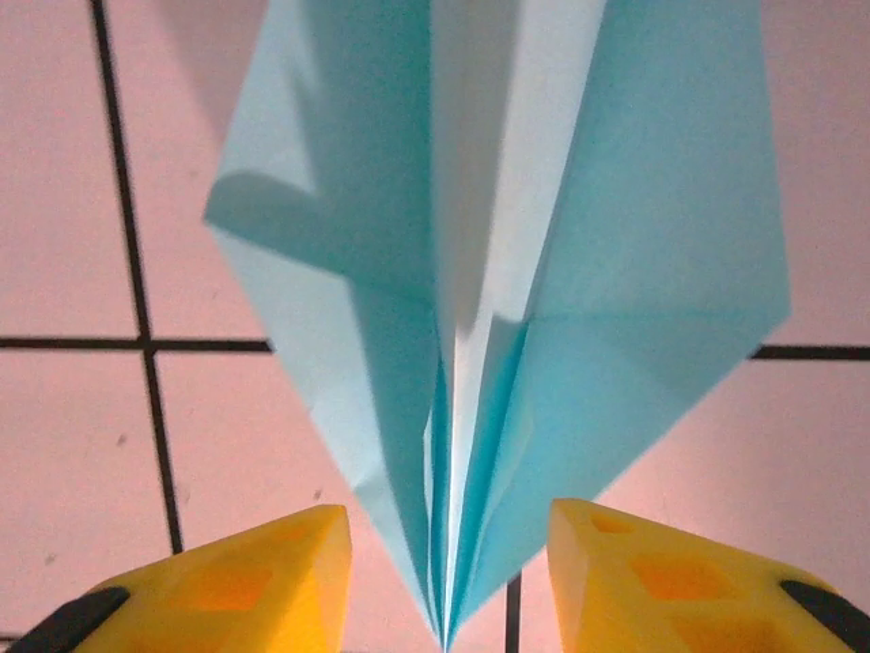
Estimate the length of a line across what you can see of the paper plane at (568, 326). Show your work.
True span ~ 12.6 cm
Opposite edges: (265, 326), (775, 326)
Span in pixels = 775 - 265 = 510 px
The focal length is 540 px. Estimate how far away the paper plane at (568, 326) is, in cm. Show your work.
Depth = focal length * true span / span in pixels = 540 * 12.6 / 510 = 13.3 cm
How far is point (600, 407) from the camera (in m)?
0.14
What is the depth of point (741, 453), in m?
0.14
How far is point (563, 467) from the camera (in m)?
0.14
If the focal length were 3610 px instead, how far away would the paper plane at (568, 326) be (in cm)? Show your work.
Depth = focal length * true span / span in pixels = 3610 * 12.6 / 510 = 89.2 cm
